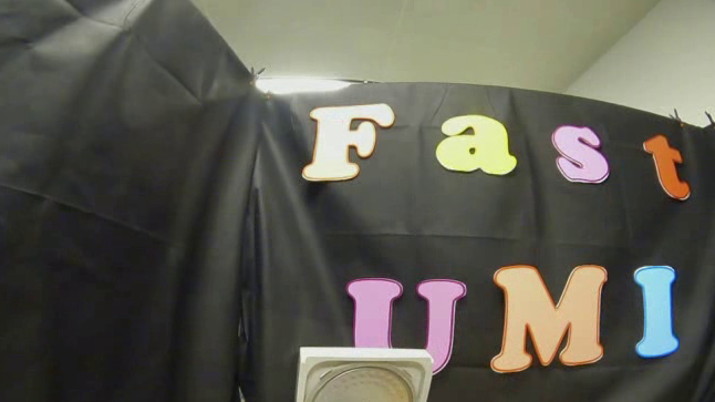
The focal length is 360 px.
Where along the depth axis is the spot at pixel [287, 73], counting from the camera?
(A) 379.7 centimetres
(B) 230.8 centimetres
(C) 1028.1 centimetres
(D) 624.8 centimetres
(B) 230.8 centimetres
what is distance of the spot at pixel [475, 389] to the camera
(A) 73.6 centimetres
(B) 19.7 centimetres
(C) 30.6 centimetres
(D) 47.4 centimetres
(A) 73.6 centimetres
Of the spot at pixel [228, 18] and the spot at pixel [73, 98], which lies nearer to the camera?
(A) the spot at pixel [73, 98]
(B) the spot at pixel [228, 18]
(A) the spot at pixel [73, 98]
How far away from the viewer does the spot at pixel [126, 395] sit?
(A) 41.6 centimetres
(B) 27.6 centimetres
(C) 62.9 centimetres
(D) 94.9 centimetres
(A) 41.6 centimetres
